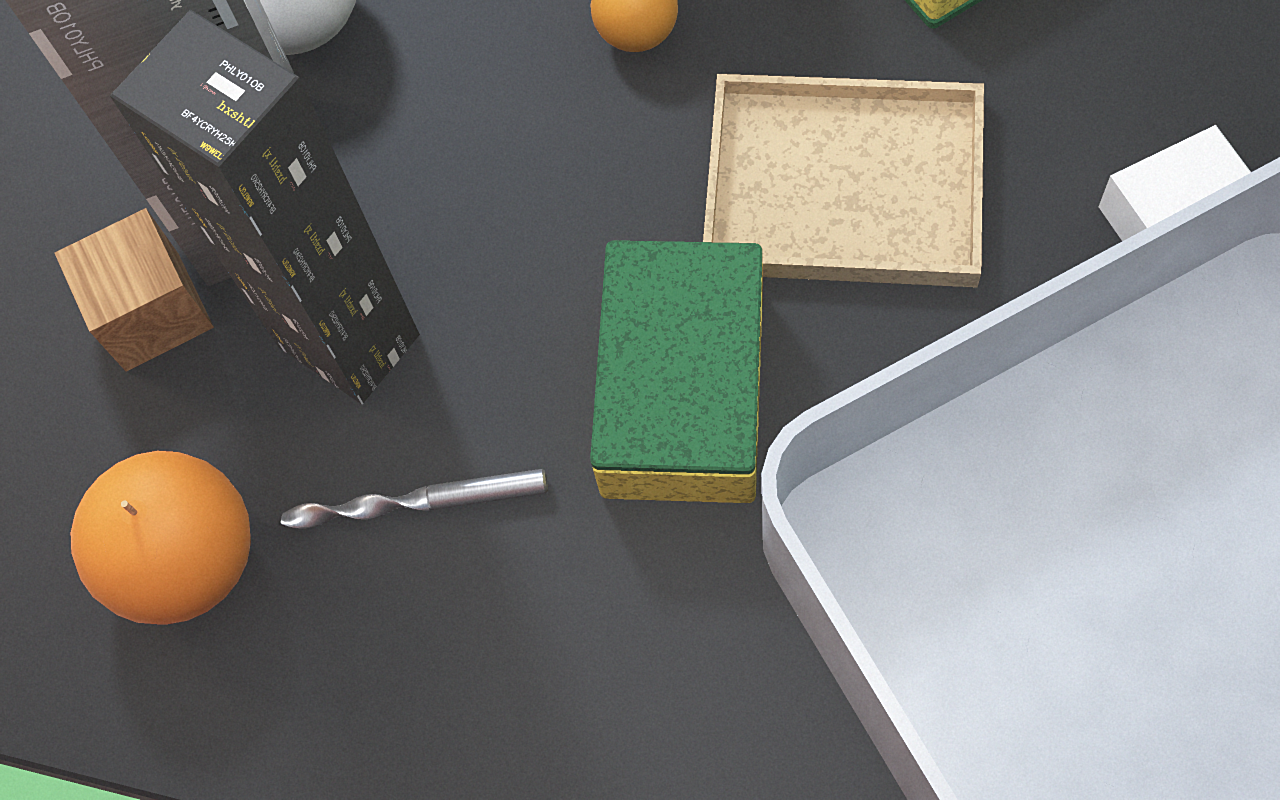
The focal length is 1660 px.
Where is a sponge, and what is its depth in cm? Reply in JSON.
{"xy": [678, 372], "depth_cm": 64.0}
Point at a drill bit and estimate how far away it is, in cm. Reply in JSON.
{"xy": [423, 498], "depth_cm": 66.4}
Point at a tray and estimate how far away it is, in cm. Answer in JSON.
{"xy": [850, 177], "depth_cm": 70.9}
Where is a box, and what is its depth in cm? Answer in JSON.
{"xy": [270, 200], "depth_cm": 54.3}
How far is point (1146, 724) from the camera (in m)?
0.614
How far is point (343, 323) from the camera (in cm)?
63.4
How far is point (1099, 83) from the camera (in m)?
0.722
